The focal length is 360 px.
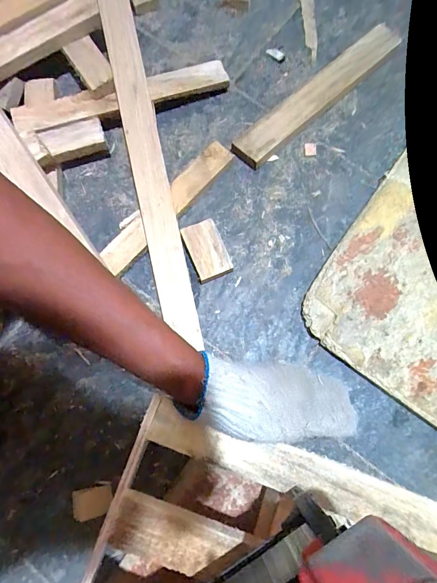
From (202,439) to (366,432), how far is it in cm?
20.7

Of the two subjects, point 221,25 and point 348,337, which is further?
point 221,25

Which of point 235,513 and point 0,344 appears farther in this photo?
point 0,344

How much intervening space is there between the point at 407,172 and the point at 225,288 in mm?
270

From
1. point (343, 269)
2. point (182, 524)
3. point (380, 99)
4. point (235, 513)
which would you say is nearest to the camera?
point (182, 524)

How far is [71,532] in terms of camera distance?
1.242 ft

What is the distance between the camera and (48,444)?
40.1 centimetres

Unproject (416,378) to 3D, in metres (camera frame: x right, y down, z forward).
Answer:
(0.220, 0.097, 0.396)

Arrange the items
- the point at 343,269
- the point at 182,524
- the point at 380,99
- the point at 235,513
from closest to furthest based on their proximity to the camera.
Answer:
the point at 182,524
the point at 235,513
the point at 343,269
the point at 380,99

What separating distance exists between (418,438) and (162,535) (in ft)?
0.962

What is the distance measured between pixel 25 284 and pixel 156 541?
22.9 cm

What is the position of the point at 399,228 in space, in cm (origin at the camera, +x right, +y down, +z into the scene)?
(21.6, -7.5, 42.6)

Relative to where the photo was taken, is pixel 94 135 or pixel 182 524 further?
pixel 94 135

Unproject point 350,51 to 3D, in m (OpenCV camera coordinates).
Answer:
(0.180, -0.326, 0.484)

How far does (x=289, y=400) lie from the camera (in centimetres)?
27.7

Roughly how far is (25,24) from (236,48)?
273 mm

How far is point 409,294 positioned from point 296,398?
224 mm

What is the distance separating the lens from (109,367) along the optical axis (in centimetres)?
42.0

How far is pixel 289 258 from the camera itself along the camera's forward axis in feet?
1.449

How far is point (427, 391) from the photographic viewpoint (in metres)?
0.393

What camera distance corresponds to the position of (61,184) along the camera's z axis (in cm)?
46.9

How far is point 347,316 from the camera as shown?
1.341 ft

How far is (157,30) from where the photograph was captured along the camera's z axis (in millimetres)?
513
